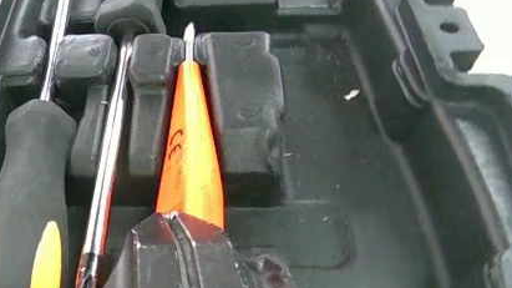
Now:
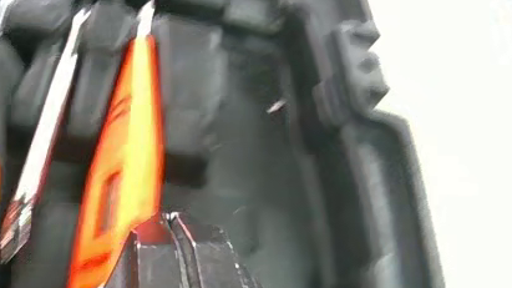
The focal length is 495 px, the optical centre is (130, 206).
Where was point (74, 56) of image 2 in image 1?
[122, 97]
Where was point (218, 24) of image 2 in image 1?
[269, 23]
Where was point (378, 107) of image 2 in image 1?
[473, 70]
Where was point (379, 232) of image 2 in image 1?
[497, 220]
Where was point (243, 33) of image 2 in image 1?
[302, 22]
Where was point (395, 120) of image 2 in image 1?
[499, 80]
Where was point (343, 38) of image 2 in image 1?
[416, 1]
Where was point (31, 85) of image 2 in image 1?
[88, 134]
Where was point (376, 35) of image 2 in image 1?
out of view
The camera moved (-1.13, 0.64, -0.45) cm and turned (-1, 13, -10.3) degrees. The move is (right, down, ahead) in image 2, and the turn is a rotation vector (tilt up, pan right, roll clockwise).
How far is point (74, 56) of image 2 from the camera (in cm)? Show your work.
In image 1: (122, 97)
Lens distortion: small
Corrected for the turn = (122, 97) rotated by (1, -13, 10.3) degrees = (29, 75)
Shift in x = 29 - 74 = -45 px
Pixels from centre = 29 - 130 = -101 px
Depth = (focal length * move right - pixels from centre * move ahead) / shift = (495 * (-1.13) - (-101) * (-0.45)) / (-45) = (-559.35 - 45.45) / (-45) = -604.8 / (-45) = 13.4 cm
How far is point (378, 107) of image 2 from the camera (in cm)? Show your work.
In image 1: (473, 70)
Lens distortion: too large to triangulate
Estimated depth: about 14.6 cm
